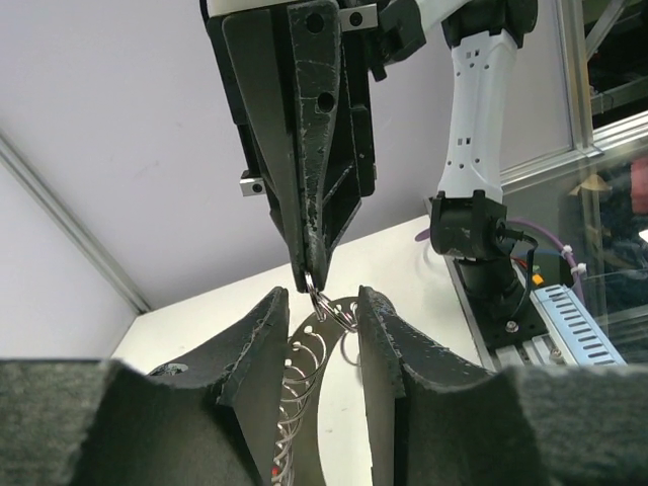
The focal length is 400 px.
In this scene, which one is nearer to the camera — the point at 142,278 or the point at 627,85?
the point at 142,278

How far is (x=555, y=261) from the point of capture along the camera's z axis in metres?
0.529

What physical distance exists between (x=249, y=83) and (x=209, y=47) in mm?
587

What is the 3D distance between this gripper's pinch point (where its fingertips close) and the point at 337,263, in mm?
598

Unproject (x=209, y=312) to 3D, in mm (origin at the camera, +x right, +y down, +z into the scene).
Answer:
(-234, 133, 805)

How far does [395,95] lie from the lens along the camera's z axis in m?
0.698

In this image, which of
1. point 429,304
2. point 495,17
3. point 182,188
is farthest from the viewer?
point 182,188

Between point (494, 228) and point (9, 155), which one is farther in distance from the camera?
point (9, 155)

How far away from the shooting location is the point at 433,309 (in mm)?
548

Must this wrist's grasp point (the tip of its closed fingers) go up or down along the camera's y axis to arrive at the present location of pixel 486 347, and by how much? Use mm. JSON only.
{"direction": "down", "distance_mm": 100}

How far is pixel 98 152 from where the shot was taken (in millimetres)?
785

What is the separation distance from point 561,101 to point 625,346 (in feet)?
1.562

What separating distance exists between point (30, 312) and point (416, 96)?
2.649 ft

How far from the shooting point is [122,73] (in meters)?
0.704

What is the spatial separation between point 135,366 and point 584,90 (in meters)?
0.949

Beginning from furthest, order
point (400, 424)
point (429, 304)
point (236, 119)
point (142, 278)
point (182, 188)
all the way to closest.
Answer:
1. point (142, 278)
2. point (182, 188)
3. point (429, 304)
4. point (236, 119)
5. point (400, 424)

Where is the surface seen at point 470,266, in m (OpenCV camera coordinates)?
(0.180, 0.024, 0.489)

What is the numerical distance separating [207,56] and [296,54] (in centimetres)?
59.5

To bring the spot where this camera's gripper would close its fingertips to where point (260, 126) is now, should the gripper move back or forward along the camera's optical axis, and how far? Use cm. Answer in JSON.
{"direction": "forward", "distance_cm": 2.9}

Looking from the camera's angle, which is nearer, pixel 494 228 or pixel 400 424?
pixel 400 424

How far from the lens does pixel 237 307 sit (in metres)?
0.773

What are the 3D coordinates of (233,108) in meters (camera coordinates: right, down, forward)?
(-0.046, -0.070, 0.202)

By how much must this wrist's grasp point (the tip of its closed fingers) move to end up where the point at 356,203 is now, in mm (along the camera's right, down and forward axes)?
(18, -42, 70)

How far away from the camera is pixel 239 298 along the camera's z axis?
2.619 feet

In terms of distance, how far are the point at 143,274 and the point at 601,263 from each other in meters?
0.900

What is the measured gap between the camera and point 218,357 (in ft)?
0.265

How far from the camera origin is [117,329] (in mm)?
901
